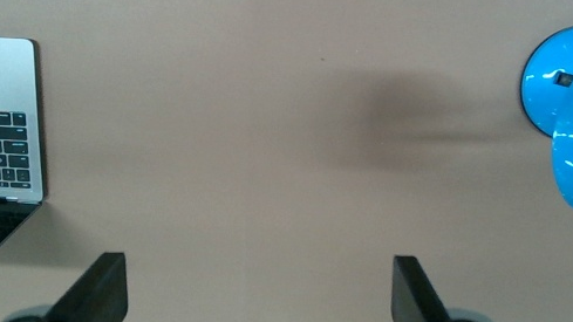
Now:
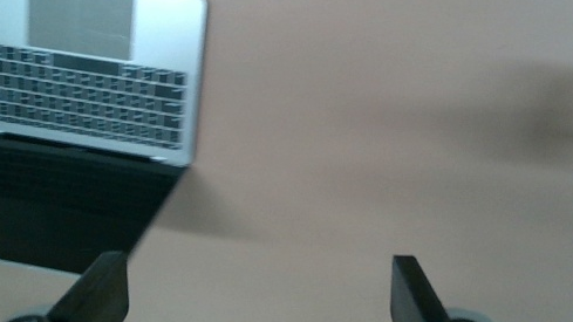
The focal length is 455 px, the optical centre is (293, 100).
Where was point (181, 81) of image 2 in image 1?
[21, 121]
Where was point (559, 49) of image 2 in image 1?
[378, 57]
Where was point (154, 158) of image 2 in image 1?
[8, 198]
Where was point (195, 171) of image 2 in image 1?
[49, 207]
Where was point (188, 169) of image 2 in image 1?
[41, 205]
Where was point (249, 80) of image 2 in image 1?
[88, 114]
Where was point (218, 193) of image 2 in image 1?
[76, 226]
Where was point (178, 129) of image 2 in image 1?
[26, 168]
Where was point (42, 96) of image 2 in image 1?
out of view
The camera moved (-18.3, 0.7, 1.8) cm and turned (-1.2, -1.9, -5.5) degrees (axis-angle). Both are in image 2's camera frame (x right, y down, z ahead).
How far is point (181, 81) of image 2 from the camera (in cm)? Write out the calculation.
In image 1: (21, 121)
Lens distortion: small
Without the rotation = (21, 121) rotated by (1.2, 1.9, 5.5) degrees = (41, 86)
Parallax in x = 41 - 181 = -140 px
Pixels from centre = 41 - 293 = -252 px
Depth = (focal length * move right - pixels from centre * move ahead) / parallax = (455 * (-18.3) - (-252) * 1.8) / (-140) = (-8326.5 - (-453.6)) / (-140) = -7872.9 / (-140) = 56.2 cm
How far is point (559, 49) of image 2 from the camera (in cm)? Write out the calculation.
In image 1: (378, 57)
Lens distortion: small
Without the rotation = (378, 57) rotated by (1.2, 1.9, 5.5) degrees = (398, 56)
Parallax in x = 398 - 559 = -161 px
Pixels from centre = 398 - 293 = 105 px
Depth = (focal length * move right - pixels from centre * move ahead) / parallax = (455 * (-18.3) - 105 * 1.8) / (-161) = (-8326.5 - 189) / (-161) = -8515.5 / (-161) = 52.9 cm
